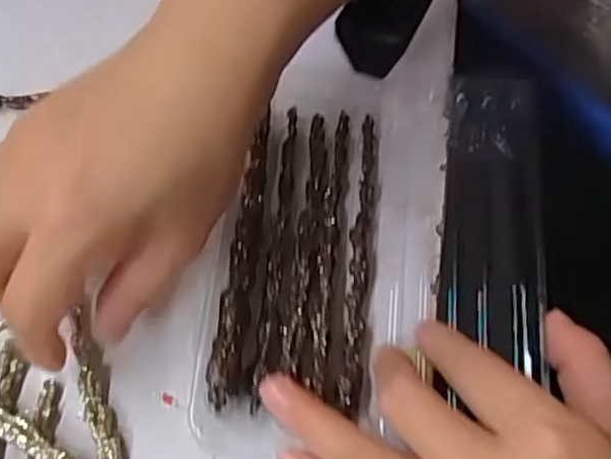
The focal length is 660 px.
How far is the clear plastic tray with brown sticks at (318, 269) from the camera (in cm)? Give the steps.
Opposite edges: (323, 113), (269, 454)
True size ≈ 15.6 cm
Apparent size = √((323 - 269)² + (454 - 113)²) = 345 px
Distance = focal length × true size / apparent size = 660 × 15.6 / 345 = 29.8 cm
